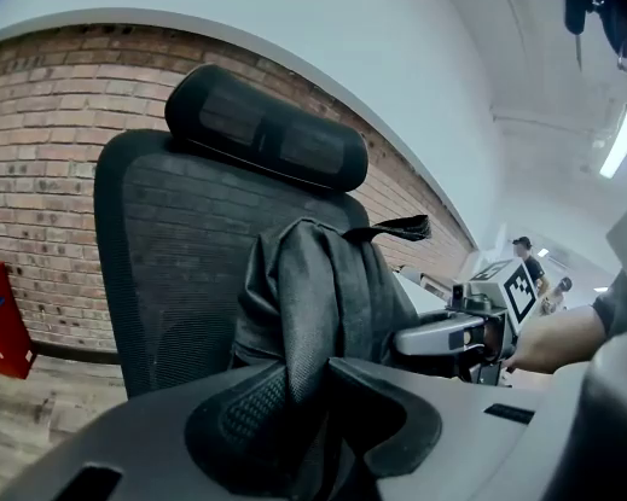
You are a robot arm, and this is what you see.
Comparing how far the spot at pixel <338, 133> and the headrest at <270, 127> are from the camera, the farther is the spot at pixel <338, 133>.
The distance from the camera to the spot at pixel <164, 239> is 22.1 cm.
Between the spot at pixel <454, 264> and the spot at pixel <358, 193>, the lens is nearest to the spot at pixel <358, 193>.
